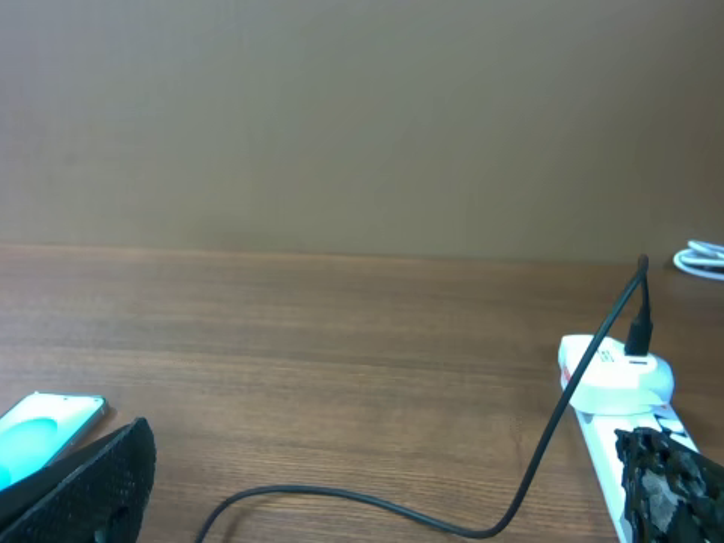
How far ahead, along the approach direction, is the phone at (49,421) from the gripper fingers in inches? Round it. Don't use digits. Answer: eight inches
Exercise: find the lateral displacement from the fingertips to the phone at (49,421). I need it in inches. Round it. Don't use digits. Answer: left by ten inches
